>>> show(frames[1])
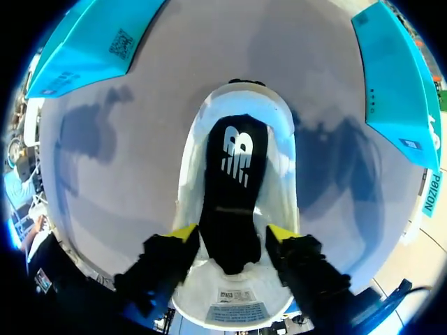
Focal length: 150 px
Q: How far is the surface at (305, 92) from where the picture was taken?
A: 163 millimetres.
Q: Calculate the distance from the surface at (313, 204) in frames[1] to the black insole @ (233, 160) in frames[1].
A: 154 millimetres.
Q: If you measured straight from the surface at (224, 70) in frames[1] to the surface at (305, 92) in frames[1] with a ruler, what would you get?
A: 113 millimetres.
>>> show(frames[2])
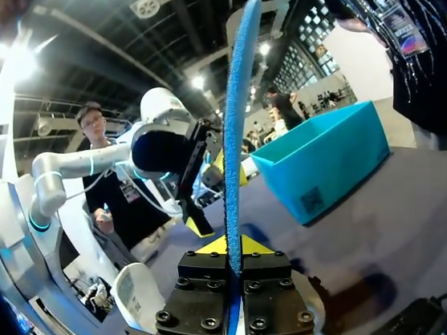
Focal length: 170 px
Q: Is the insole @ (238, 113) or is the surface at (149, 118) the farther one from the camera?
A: The surface at (149, 118).
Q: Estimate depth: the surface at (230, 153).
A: 69 millimetres.
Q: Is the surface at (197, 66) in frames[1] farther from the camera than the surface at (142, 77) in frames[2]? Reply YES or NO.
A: NO.
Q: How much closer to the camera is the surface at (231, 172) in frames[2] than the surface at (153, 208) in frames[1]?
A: 131 millimetres.
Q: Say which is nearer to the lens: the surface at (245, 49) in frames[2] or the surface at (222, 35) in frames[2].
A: The surface at (245, 49) in frames[2].
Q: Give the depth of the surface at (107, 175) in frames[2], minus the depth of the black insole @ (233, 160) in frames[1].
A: 660 millimetres.
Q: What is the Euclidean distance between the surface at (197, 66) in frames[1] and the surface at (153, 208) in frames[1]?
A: 217 millimetres.
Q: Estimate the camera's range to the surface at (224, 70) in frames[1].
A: 156 millimetres.
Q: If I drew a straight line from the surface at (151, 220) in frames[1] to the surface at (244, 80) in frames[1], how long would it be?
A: 250 millimetres.
